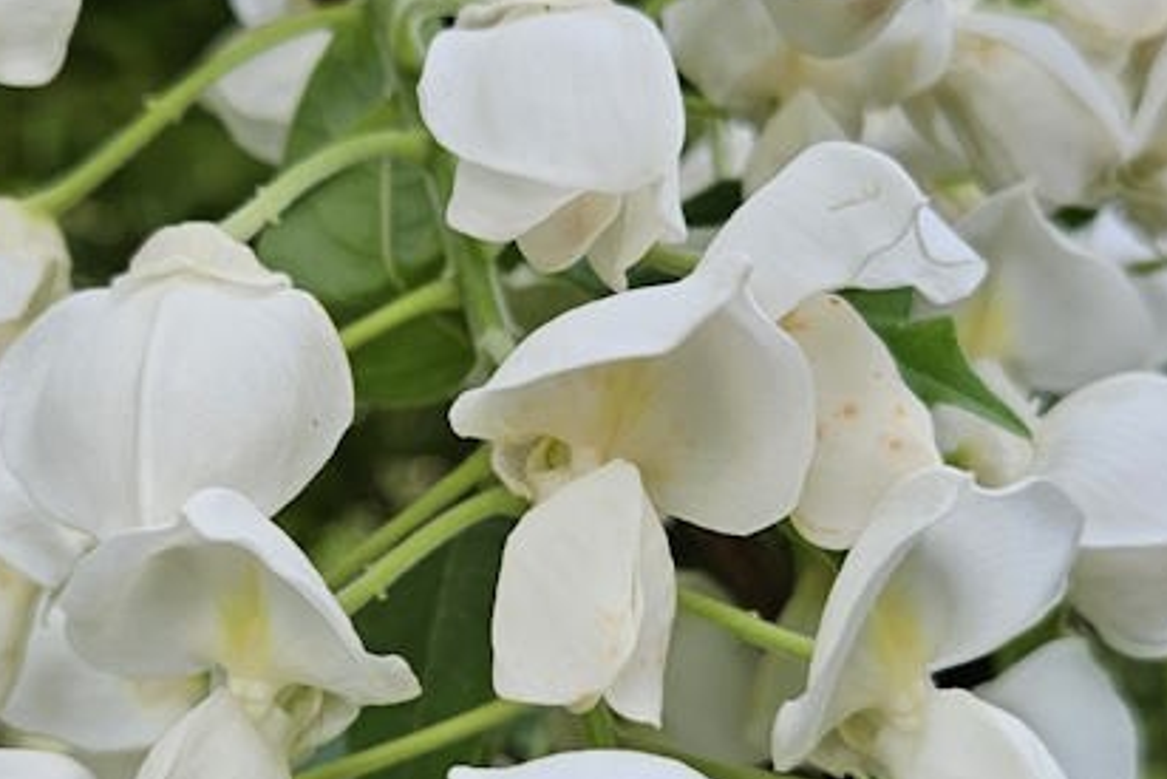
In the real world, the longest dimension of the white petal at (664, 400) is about 2.0 cm.
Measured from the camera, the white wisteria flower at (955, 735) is 18.6 cm away.
